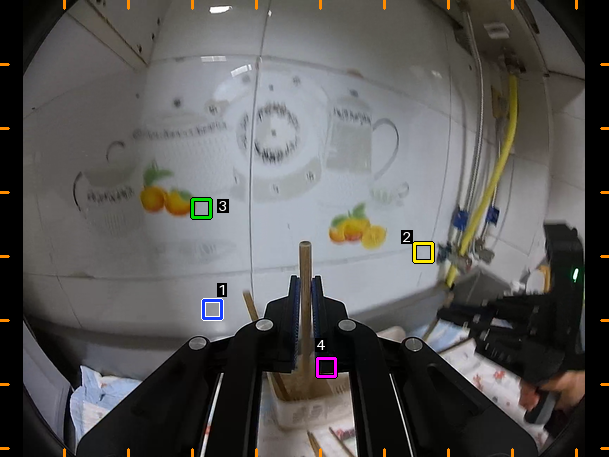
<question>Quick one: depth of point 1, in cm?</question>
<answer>25.7cm</answer>
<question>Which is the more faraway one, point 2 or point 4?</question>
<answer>Point 2</answer>
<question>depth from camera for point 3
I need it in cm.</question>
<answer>21.1cm</answer>
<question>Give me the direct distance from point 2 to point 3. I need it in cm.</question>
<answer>37.8cm</answer>
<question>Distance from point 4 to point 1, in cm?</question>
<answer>23.9cm</answer>
